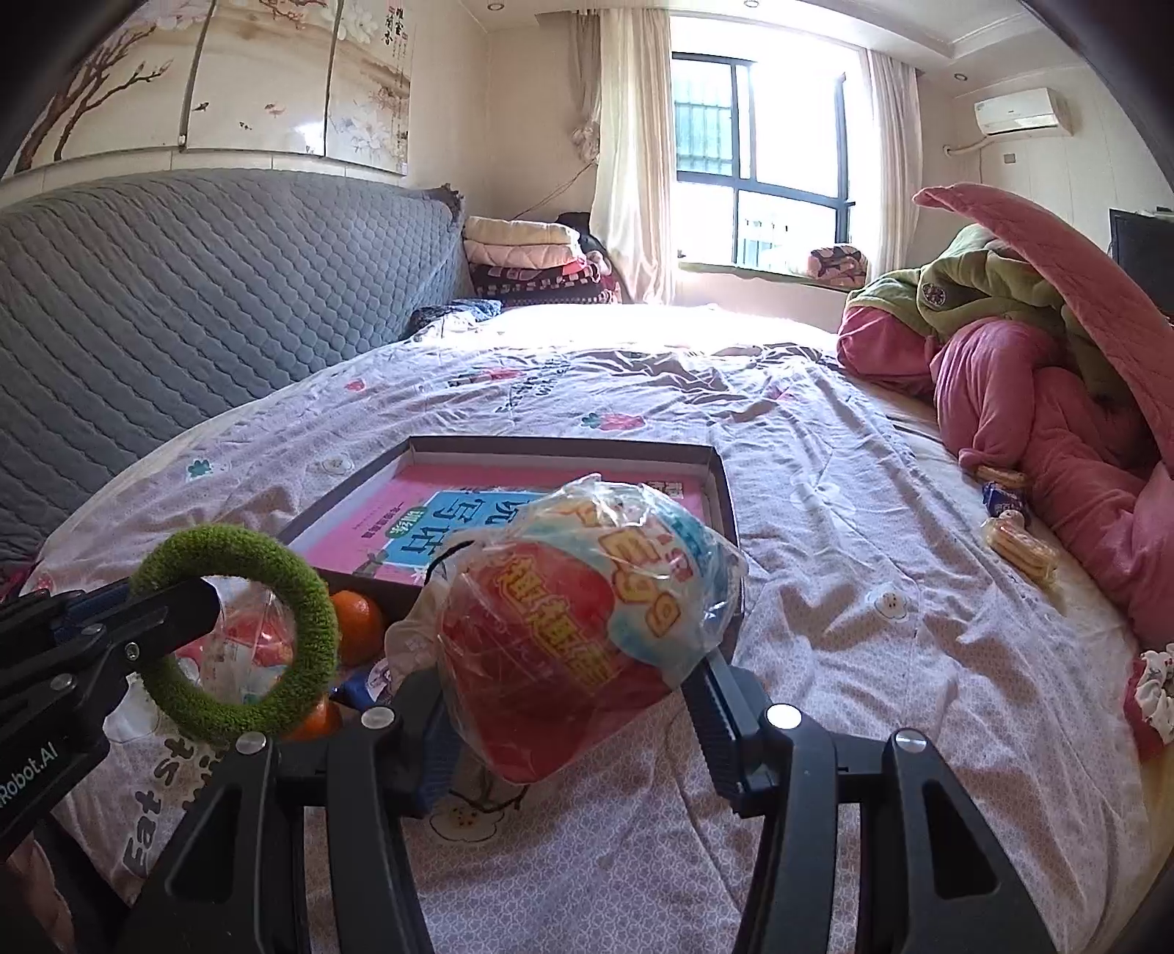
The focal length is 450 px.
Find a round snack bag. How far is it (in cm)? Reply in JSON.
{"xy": [577, 614], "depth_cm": 7.7}
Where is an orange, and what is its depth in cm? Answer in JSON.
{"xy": [360, 617], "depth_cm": 20.8}
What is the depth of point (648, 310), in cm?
141.0
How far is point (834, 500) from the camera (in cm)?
36.3
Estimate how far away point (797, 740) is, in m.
0.067
